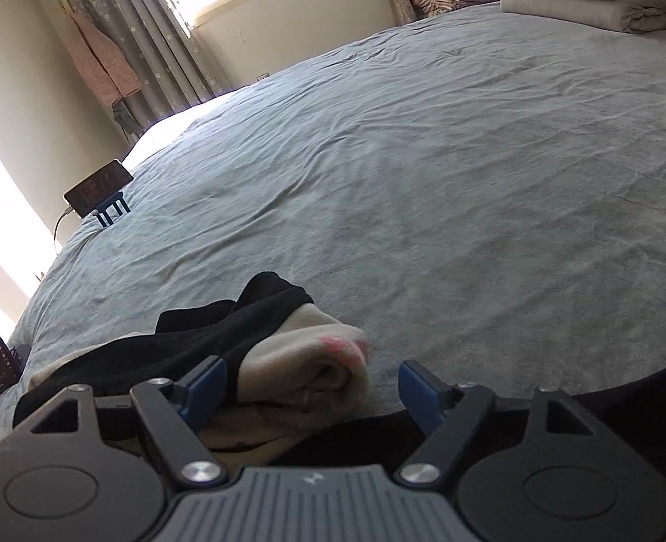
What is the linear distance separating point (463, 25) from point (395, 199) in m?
0.973

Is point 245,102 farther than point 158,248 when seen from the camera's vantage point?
Yes

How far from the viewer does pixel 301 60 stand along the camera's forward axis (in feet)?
7.111

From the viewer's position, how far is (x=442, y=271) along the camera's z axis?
26.9 centimetres

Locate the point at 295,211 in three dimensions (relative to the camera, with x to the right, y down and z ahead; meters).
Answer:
(-0.042, -0.068, 0.419)

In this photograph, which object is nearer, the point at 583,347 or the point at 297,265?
the point at 583,347

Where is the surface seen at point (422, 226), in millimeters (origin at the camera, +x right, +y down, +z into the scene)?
(78, -39, 317)

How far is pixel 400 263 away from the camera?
29.2 cm

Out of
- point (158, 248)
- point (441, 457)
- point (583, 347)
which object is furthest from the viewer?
point (158, 248)

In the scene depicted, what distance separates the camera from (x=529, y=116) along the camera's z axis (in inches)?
15.43

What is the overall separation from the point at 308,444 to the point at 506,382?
112mm

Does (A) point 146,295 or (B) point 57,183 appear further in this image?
(B) point 57,183

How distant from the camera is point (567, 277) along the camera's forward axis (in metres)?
0.218

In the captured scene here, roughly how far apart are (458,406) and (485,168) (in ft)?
1.056

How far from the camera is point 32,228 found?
1.254 meters

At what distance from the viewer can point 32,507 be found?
3.4 centimetres

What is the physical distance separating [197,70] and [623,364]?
2.473 m

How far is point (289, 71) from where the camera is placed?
4.093 ft

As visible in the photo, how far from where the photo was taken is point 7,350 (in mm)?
400

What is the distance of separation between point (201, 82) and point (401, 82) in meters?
1.876

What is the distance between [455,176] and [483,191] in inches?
1.65

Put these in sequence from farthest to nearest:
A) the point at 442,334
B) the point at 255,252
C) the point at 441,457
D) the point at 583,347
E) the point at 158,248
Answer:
the point at 158,248 > the point at 255,252 > the point at 442,334 > the point at 583,347 > the point at 441,457

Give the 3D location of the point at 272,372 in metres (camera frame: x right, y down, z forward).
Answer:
(-0.024, 0.040, 0.143)
